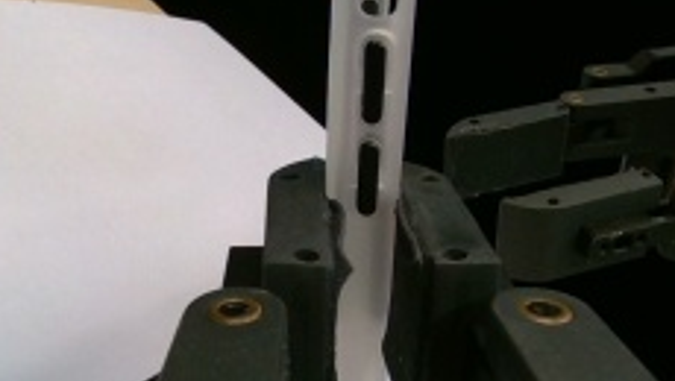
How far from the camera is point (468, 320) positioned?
0.080m

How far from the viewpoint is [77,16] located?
0.470 metres

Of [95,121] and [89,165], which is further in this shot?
[95,121]

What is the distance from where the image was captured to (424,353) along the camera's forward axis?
8.1cm

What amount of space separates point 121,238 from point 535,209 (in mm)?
222

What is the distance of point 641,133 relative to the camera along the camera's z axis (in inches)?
7.78

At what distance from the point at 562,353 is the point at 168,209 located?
311mm

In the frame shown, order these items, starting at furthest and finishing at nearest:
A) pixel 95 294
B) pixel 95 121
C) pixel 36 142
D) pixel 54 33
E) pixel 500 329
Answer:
1. pixel 54 33
2. pixel 95 121
3. pixel 36 142
4. pixel 95 294
5. pixel 500 329

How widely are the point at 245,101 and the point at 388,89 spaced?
0.443m

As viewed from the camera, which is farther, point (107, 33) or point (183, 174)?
point (107, 33)

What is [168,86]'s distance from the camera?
1.531ft

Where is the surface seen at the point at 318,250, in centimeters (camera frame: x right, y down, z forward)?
(-0.3, 0.8, 8.3)

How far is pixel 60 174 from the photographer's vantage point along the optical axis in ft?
1.067

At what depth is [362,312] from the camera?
0.103m

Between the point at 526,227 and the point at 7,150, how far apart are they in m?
0.265

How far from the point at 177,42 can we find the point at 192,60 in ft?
0.085

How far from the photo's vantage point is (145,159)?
0.379 metres

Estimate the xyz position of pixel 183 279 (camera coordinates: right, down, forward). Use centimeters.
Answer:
(-7.8, 4.5, 31.7)

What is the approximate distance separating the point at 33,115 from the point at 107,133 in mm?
42

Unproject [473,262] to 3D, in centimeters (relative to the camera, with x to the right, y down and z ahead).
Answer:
(1.7, 0.9, 8.0)

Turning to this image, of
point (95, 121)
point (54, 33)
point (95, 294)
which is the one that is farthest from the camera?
point (54, 33)

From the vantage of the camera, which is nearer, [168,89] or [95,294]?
[95,294]

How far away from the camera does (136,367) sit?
0.259 m
